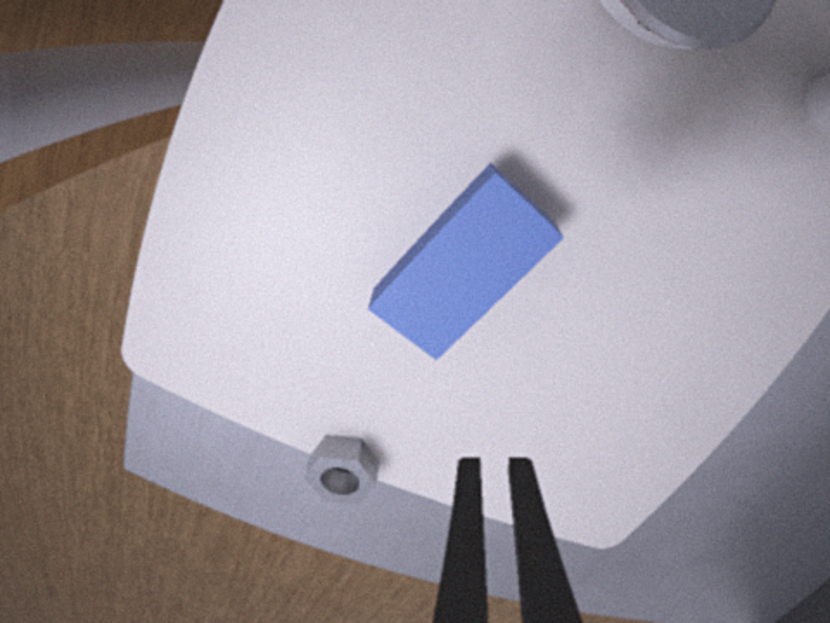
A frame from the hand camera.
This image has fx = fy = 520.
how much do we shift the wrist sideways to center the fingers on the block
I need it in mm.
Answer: left by 6 mm
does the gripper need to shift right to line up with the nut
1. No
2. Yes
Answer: 1. No
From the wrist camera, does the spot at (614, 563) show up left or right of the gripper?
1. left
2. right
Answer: 2. right
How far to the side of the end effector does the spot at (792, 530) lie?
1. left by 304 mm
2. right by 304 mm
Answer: 2. right by 304 mm
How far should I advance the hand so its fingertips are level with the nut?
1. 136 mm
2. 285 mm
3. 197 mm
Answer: 1. 136 mm
